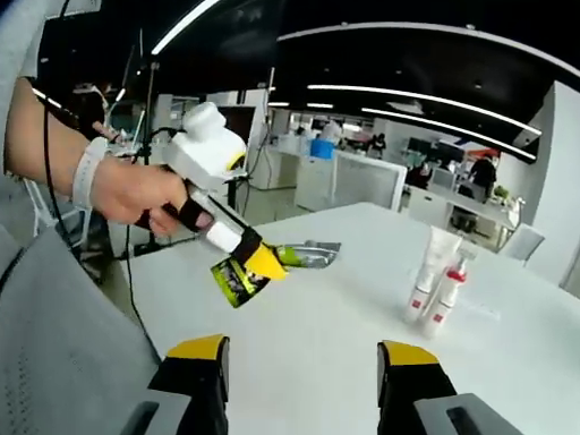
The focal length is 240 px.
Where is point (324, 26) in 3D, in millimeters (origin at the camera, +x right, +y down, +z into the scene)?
(439, -2695, 2543)

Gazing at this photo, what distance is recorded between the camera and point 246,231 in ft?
0.763

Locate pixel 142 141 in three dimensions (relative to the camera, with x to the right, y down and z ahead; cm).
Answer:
(-94.1, -49.8, 125.9)

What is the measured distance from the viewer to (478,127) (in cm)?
403.3

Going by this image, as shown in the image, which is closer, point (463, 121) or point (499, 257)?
point (499, 257)

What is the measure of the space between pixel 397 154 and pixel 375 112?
3.711 feet

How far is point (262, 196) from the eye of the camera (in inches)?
141.59

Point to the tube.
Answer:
(436, 269)

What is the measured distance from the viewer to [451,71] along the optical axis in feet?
8.557

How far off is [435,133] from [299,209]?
381.4cm

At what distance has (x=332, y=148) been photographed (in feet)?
10.040

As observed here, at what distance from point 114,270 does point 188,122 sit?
1.828 m

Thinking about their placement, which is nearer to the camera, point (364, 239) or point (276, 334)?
point (276, 334)

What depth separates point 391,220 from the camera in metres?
1.001

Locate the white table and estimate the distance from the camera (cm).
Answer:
[320, 356], 30.8 cm

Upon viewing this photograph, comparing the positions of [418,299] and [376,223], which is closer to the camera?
[418,299]

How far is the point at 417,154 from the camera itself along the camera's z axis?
4536mm

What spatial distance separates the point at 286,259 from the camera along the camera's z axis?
252mm

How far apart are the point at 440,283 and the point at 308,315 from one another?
24.1cm
